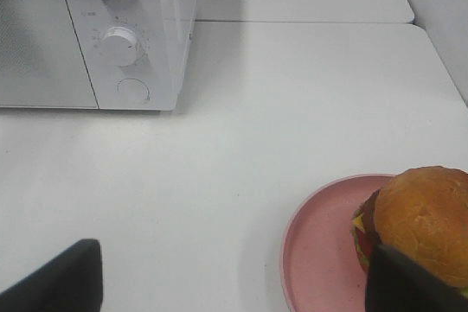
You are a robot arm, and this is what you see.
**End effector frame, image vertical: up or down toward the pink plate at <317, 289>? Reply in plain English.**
Aiming the end effector at the pink plate at <317, 289> requires, in the camera image, a move down.

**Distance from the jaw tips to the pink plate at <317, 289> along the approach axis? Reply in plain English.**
Depth-wise, along the approach, the pink plate at <317, 289> lies in front of the fingers by 19.2 centimeters.

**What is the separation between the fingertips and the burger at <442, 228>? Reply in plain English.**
The separation between the fingertips and the burger at <442, 228> measures 23.0 centimeters.

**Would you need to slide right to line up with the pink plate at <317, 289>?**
yes

